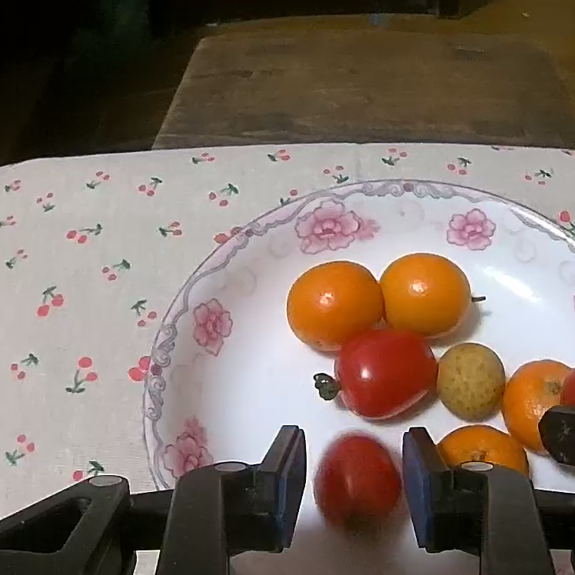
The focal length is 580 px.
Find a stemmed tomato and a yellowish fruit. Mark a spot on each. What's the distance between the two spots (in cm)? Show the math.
Stemmed tomato: at (383, 372), depth: about 19.2 cm
Yellowish fruit: at (470, 379), depth: about 19.5 cm
Offset in the image plane: about 3.1 cm
Depth offset = 19.5 - 19.2 = 0.3 cm
Straight-line distance = sqrt(offset in the image plane^2 + depth offset^2) = sqrt(3.1^2 + 0.3^2) = 3.1 cm
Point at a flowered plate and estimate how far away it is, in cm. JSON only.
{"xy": [208, 322], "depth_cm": 20.9}
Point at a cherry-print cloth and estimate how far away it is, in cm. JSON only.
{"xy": [38, 283], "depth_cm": 24.7}
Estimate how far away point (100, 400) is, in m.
0.21
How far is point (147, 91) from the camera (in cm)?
76.4
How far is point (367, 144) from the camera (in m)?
0.30
